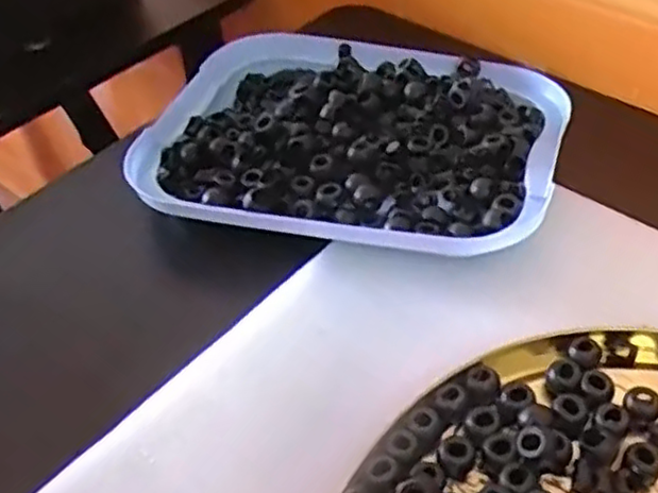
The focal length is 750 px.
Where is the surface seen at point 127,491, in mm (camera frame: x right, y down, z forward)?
(-86, 106, 342)

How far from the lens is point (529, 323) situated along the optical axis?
1.392 feet

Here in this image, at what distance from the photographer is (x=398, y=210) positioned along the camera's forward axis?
1.422 ft

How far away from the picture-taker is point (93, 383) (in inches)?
21.29

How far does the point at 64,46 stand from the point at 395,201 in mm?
316

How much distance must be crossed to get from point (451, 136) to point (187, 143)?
16.2 centimetres

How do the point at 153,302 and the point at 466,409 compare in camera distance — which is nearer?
the point at 466,409

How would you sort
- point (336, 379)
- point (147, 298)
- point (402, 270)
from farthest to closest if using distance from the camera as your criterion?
point (147, 298) > point (402, 270) > point (336, 379)

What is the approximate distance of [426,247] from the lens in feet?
1.34

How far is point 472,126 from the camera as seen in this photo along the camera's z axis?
0.46 metres

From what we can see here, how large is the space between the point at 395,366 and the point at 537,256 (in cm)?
10.6

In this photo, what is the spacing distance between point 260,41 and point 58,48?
6.95 inches

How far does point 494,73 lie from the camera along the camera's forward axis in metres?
0.51

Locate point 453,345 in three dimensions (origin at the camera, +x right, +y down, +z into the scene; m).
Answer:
(0.068, 0.054, 0.409)

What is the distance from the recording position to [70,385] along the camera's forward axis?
0.53m

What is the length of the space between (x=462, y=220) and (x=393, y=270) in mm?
49

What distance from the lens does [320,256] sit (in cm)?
43.1

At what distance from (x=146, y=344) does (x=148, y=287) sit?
1.97 inches

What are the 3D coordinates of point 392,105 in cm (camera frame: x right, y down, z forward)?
(4.1, -9.0, 47.5)

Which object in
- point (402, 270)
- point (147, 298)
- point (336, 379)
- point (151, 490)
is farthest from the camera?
point (147, 298)

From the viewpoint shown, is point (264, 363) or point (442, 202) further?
point (442, 202)

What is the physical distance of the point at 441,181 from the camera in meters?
0.44
